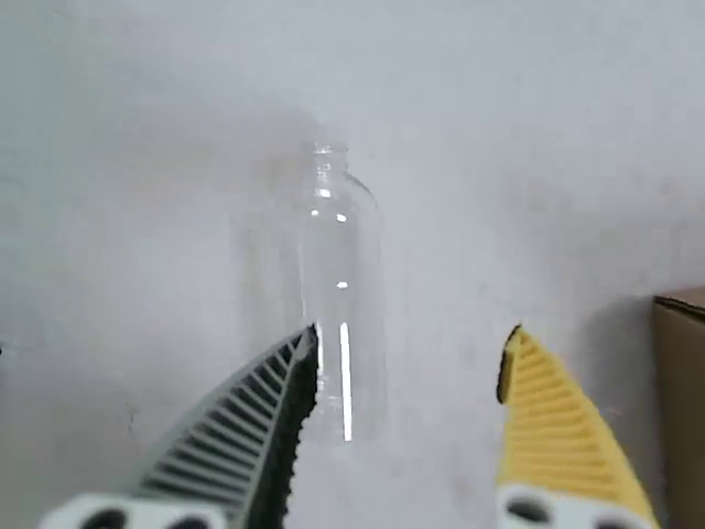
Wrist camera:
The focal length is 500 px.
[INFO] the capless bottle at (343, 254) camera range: 21 cm
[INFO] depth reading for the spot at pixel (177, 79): 21 cm
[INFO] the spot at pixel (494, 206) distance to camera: 21 cm
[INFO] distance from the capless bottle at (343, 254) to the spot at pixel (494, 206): 7 cm
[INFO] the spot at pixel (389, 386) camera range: 22 cm
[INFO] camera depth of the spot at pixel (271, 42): 20 cm
